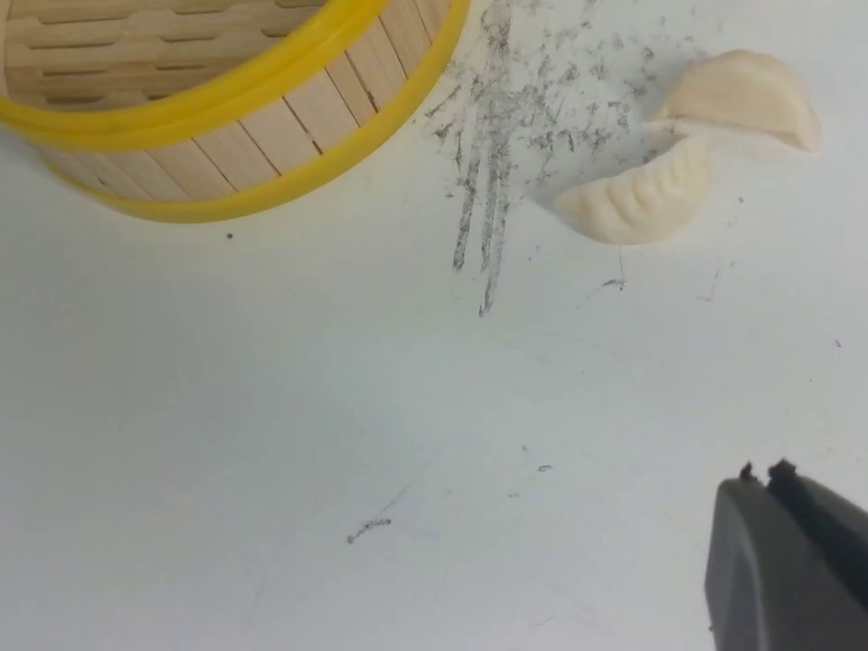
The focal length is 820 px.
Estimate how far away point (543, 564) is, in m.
0.263
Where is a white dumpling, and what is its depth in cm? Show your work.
Position in the image: (628, 209)
Edge pixels: (579, 230), (710, 173)
Apparent size = sqrt((710 - 579)**2 + (230 - 173)**2) = 143 px
Actual size ~ 4.8 cm
Distance from the camera = focal length * actual size / apparent size = 820 * 4.8 / 143 = 27.5 cm
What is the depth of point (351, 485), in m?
0.292
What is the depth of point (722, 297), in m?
0.280
